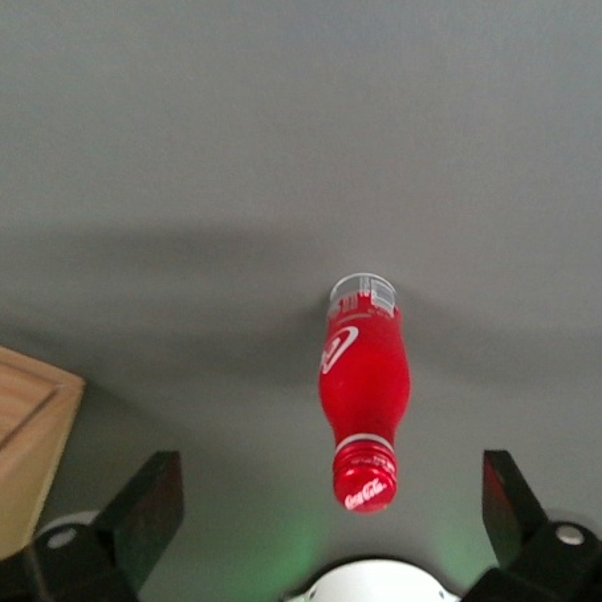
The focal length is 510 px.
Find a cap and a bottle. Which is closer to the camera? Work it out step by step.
Cap: pixel (366, 463), depth: about 20.2 cm
Bottle: pixel (362, 379), depth: about 24.6 cm
Depths: 20.2 < 24.6
Answer: cap
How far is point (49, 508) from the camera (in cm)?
43.5
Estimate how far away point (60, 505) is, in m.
0.435
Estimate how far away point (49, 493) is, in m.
0.428
